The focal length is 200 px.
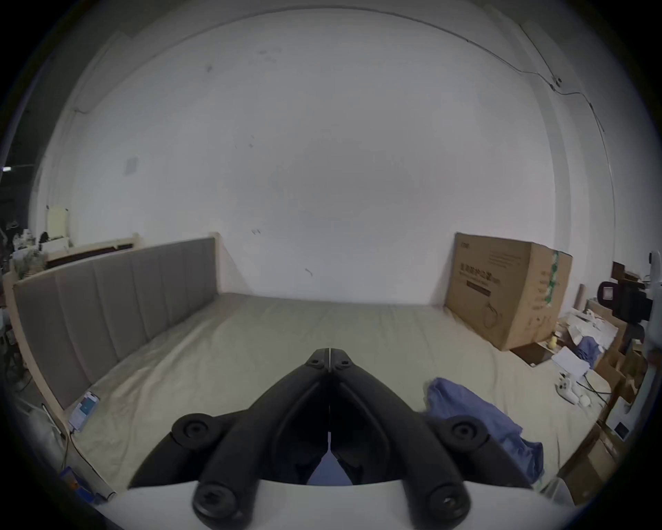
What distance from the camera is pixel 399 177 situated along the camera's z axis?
1052 mm

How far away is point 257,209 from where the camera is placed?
108.5 centimetres

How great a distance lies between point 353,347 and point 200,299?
2.751 ft

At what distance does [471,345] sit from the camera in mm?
682

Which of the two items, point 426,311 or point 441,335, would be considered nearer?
point 441,335

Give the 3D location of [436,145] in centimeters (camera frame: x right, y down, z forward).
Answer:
(68.0, -78.1, 99.7)

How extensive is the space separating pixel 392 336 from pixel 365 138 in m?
1.089

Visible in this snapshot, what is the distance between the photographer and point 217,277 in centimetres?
110.2

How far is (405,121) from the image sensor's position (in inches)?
38.14

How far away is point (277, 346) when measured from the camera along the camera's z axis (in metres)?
0.660

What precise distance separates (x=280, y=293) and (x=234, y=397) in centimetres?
80.6

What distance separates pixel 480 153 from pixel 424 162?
1.723 feet

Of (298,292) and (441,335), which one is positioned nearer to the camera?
(441,335)

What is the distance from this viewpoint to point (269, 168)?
1038mm

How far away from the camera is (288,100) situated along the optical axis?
0.943 m

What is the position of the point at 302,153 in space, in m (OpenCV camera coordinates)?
(-0.169, -0.657, 1.022)

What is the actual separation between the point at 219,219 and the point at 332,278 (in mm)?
803

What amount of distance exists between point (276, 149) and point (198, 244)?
0.704 metres

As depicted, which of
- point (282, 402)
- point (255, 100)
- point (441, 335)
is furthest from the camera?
point (255, 100)

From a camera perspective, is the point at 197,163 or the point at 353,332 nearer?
the point at 353,332

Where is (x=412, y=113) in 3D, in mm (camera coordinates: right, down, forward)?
(532, -996, 953)

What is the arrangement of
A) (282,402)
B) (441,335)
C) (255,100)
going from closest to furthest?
(282,402), (441,335), (255,100)

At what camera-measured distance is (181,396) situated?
1.110 ft
